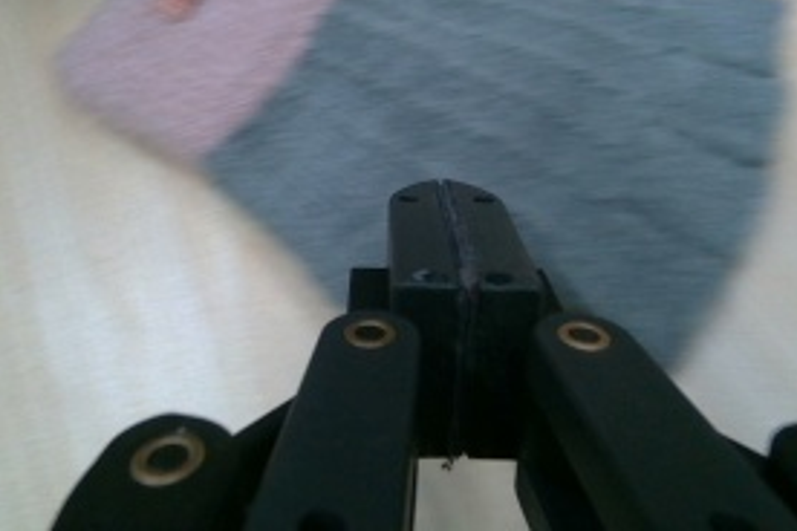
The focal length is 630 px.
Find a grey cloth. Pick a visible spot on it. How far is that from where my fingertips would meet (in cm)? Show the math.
Where the fingertips would meet: at (427, 221), depth ≈ 11.2 cm
Grey cloth: at (570, 90), depth ≈ 14.9 cm
Ahead = object depth − fingertip depth = 14.9 − 11.2 = 3.7 cm
Right of the fingertips ≈ 3.7 cm
Down from the fingertips ≈ -2.9 cm
Total distance = √(ahead² + right² + down²) = √(3.7² + 3.7² + (-2.9)²) = 6.0 cm
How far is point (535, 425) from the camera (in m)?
0.07
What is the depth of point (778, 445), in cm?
5.6
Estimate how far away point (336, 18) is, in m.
0.17
